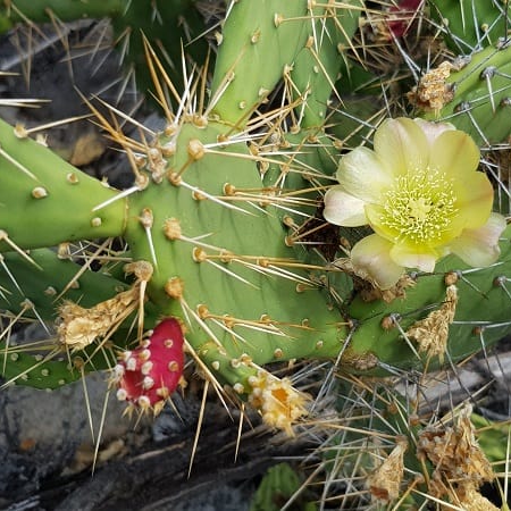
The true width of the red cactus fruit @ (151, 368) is 0.021 m.
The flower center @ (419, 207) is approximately 0.030 m in width.
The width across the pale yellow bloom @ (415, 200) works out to 0.069 m.
